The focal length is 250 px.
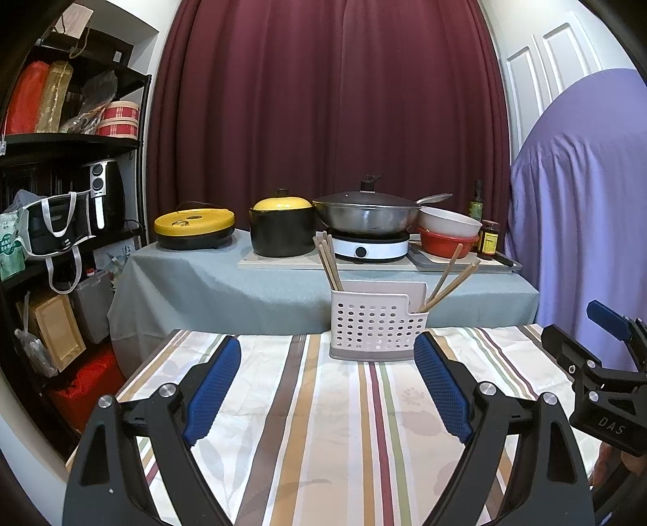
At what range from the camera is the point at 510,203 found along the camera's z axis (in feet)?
2.75

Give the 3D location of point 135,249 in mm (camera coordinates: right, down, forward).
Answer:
(-833, -98, 836)

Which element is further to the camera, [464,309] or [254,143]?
[254,143]

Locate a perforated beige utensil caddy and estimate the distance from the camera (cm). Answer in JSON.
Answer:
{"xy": [378, 326], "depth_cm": 43.9}

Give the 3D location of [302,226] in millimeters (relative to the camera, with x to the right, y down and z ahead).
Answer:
(-73, -134, 728)

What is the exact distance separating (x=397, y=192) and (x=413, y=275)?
0.53 meters

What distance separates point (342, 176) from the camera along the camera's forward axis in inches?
39.70

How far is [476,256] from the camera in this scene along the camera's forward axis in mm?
736

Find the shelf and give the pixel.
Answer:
(73, 142)

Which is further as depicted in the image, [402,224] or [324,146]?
[324,146]

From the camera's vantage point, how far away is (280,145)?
0.98m

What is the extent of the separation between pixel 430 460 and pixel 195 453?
12.47 inches

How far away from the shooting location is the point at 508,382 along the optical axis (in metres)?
0.35

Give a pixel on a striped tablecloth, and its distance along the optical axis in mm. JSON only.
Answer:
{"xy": [324, 425], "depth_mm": 312}

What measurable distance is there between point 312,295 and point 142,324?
22.52 inches

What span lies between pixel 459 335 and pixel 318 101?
105.3 cm

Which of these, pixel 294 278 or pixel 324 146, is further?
pixel 324 146

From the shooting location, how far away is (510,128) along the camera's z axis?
823 millimetres

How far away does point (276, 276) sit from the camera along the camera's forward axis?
2.125 feet

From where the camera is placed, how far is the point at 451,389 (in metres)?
0.08
